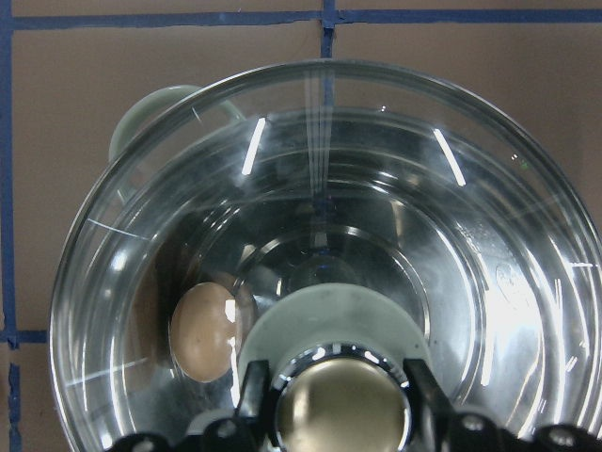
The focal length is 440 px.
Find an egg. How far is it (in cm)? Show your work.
Position in the image: (203, 325)
Opposite edges: (203, 282), (203, 381)
Span in pixels = 381 - 282 = 99 px
Physical span ≈ 5.8 cm
Depth = focal length · physical span / span in pixels = 440 · 5.8 / 99 = 25.8 cm
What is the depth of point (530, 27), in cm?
31.7
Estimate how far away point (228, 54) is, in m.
0.324
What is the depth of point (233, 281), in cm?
28.3
